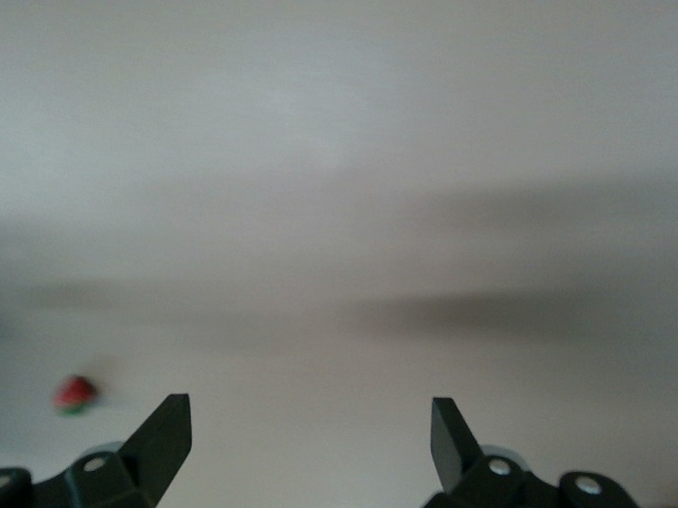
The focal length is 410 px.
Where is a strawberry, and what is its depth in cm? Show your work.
Location: (74, 394)
Endpoints: (62, 384), (86, 408)
Apparent size = sqrt((86 - 62)^2 + (408 - 384)^2) = 34 px
Physical size: about 3.4 cm
Distance from the camera = focal length * physical size / apparent size = 410 * 3.4 / 34 = 41.0 cm
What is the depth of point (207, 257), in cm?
35.0
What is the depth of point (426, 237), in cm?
30.6
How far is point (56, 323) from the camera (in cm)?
40.6
